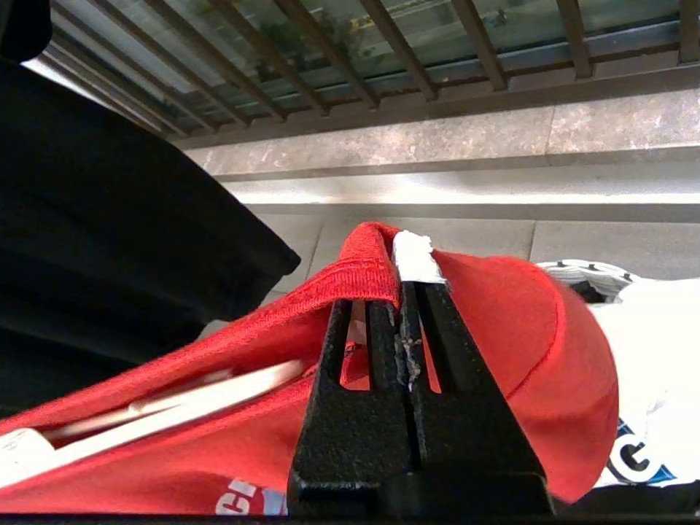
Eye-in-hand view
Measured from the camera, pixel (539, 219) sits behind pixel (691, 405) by 55.3 centimetres.
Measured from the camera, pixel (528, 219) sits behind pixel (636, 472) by 52.7 centimetres.
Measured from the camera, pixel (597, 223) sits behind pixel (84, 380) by 28.9 centimetres.
